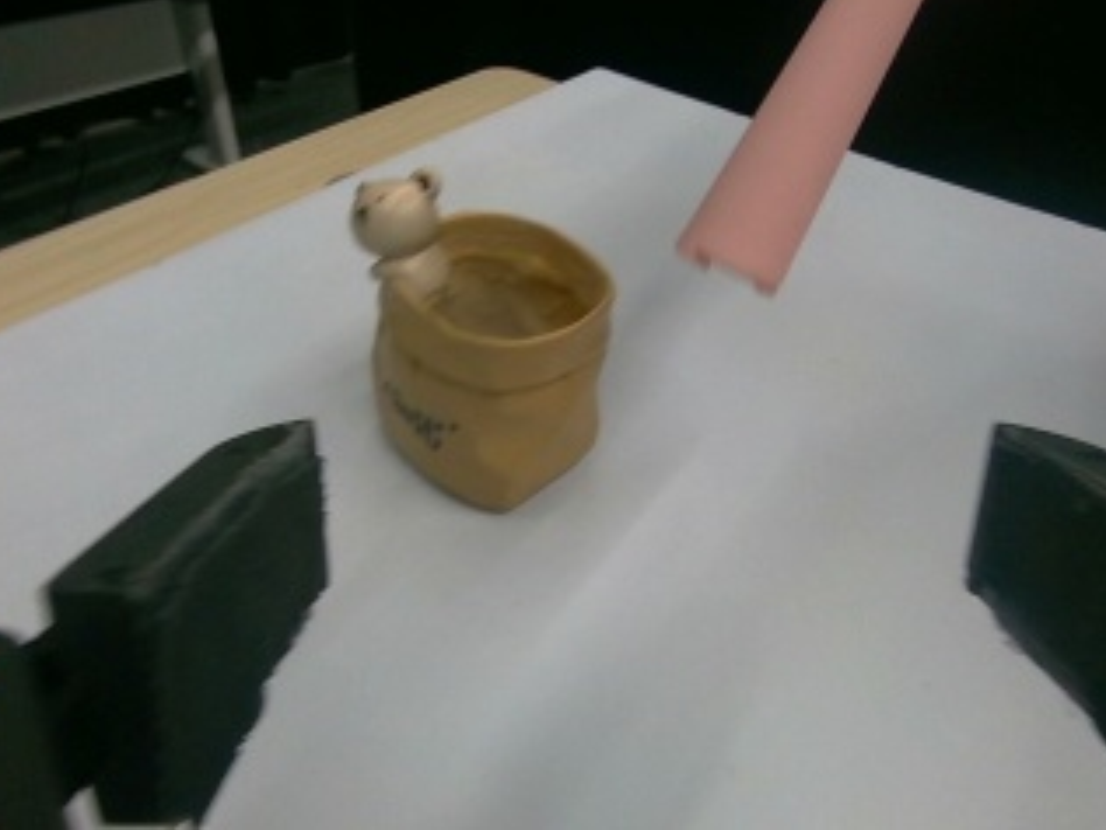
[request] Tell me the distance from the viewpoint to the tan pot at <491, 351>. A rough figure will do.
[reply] Looking through the camera, the tan pot at <491, 351> is about 22 centimeters away.
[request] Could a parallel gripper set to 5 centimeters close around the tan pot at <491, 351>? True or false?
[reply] false
